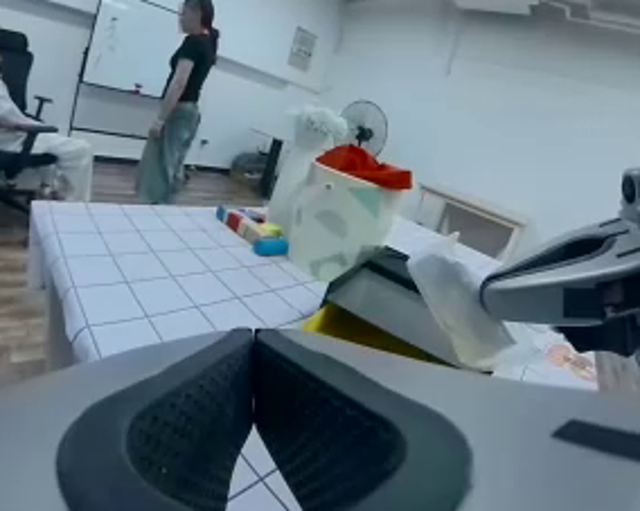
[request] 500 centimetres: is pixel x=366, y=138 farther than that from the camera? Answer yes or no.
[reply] no
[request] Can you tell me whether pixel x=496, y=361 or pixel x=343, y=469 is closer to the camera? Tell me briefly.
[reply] In the comparison between pixel x=496, y=361 and pixel x=343, y=469, the closer to the camera is pixel x=343, y=469.
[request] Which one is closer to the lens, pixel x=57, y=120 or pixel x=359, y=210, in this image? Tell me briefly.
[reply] Out of pixel x=57, y=120 and pixel x=359, y=210, closest to the camera is pixel x=359, y=210.
